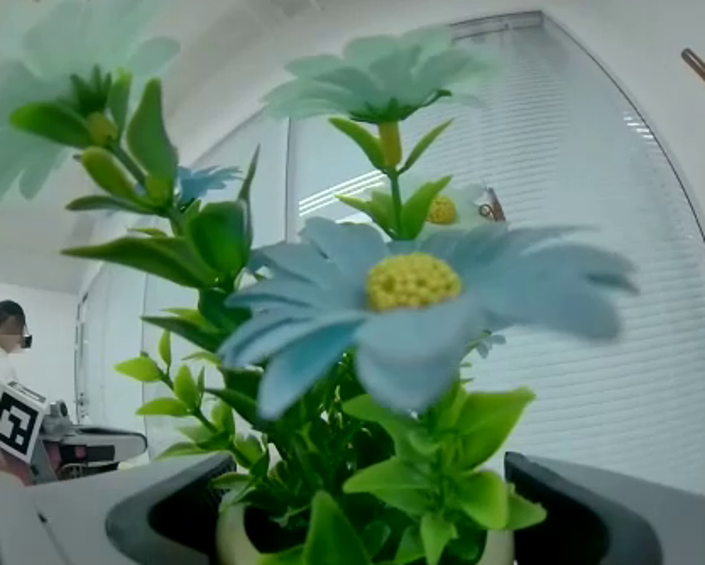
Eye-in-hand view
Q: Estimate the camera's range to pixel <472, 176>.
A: About 0.502m.
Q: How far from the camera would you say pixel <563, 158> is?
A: Pixel <563, 158> sits about 0.415m away.
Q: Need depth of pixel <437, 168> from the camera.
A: 0.545m.
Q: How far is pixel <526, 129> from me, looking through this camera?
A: Maybe 0.465m.
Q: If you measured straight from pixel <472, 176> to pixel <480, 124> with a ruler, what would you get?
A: 0.151m
